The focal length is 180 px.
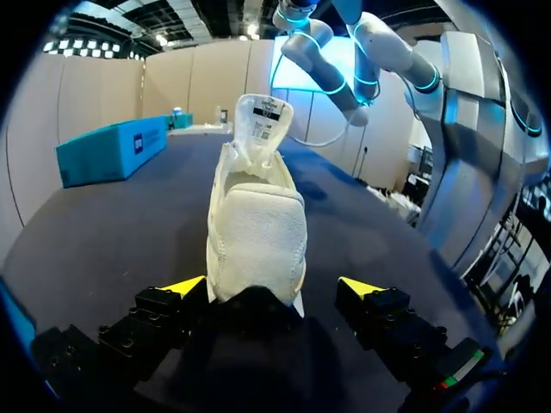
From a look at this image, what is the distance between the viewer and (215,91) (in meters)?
1.83

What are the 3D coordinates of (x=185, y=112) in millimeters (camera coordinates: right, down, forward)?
(-1173, -1308, 1953)

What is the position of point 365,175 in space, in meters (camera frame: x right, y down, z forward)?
(1.342, -0.524, 2.401)

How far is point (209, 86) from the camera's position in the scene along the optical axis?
179.3cm

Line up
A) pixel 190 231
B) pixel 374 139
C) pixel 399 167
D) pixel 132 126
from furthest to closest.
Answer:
pixel 399 167 > pixel 374 139 > pixel 132 126 > pixel 190 231

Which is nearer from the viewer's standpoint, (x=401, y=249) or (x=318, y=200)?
(x=401, y=249)

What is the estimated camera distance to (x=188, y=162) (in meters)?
0.47

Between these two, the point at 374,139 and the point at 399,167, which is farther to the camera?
the point at 399,167

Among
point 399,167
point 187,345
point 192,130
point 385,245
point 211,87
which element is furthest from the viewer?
point 399,167

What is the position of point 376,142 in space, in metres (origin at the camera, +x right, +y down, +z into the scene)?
(1.444, -0.963, 2.142)

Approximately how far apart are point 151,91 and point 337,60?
2450mm

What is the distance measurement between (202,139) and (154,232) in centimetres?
69.2

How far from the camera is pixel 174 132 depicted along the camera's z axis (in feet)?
4.96

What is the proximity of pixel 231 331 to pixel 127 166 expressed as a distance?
0.46 meters

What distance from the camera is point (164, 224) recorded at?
0.23 m

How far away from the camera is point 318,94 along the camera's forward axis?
1.82 metres

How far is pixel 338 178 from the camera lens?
19.43 inches

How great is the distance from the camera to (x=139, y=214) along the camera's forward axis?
0.24 m

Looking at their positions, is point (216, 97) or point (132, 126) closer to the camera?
point (132, 126)

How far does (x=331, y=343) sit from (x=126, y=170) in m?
0.52

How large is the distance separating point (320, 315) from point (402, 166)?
3.05 meters

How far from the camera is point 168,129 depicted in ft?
4.91

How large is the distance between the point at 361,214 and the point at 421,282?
179 millimetres
